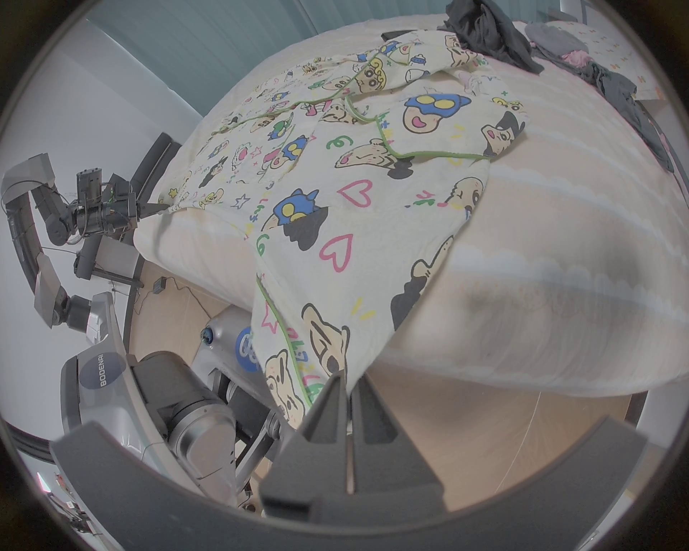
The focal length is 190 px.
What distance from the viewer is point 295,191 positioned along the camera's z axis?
153 mm

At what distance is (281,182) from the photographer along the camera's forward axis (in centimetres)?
16.8

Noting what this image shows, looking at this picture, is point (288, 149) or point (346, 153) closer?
point (346, 153)

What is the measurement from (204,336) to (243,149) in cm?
41.3

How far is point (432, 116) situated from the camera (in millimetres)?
125

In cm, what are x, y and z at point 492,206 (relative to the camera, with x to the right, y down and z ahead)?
(10.5, -4.9, 10.4)

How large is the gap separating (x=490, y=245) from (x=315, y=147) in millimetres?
179

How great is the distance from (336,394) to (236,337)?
1.240 feet

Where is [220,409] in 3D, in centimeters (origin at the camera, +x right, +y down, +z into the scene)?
(-17.5, 19.0, 19.8)

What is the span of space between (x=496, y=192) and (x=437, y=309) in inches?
3.86

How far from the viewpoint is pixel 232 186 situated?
0.663ft

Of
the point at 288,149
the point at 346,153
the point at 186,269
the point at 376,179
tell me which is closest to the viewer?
the point at 376,179

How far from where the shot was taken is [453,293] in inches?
4.07

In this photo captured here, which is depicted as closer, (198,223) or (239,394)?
(198,223)

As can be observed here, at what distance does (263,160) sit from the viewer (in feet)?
0.65

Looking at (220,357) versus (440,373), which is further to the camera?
(220,357)

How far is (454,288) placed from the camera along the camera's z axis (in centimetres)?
10.4

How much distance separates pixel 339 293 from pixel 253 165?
211 millimetres

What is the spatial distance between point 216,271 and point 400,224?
0.20 meters

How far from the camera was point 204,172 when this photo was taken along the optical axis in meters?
0.26

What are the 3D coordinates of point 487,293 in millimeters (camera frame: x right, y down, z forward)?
(88, 11, 96)

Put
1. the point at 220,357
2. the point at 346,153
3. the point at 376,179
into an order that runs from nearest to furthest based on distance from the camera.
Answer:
1. the point at 376,179
2. the point at 346,153
3. the point at 220,357

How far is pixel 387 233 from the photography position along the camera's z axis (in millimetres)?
110
